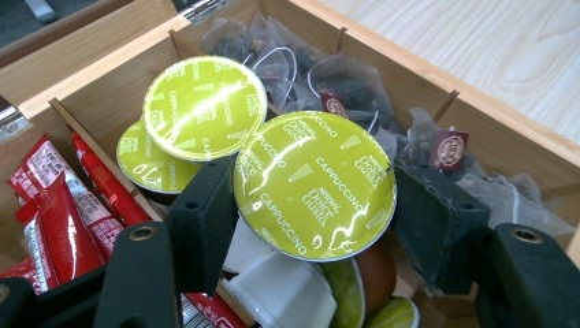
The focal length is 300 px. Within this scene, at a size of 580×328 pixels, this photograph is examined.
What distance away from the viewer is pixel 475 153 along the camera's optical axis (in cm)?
15.6

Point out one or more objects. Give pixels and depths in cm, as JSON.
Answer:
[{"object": "red sachets", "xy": [62, 219], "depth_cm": 10.7}, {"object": "green cappuccino capsule", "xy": [315, 185], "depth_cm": 8.6}]

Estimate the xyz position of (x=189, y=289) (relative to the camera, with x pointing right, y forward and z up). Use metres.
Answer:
(-0.024, 0.071, -0.030)

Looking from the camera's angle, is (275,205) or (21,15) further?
(21,15)

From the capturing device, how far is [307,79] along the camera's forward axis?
0.556 feet

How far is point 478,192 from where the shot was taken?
0.435 ft

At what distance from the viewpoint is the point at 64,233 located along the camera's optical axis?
10.5 cm

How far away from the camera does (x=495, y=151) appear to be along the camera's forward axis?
0.486 feet

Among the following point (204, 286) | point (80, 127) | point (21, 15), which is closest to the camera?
point (204, 286)

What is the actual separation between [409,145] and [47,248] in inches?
6.29

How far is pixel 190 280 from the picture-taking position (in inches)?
2.76

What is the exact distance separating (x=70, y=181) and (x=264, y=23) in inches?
5.63

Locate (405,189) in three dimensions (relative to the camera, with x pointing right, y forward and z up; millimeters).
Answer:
(34, 87, -7)

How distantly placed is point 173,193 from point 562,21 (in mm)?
392

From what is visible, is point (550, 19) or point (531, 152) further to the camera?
point (550, 19)

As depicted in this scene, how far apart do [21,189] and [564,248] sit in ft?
0.746

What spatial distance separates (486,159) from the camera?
15.4cm

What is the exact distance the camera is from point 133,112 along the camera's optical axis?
176 mm
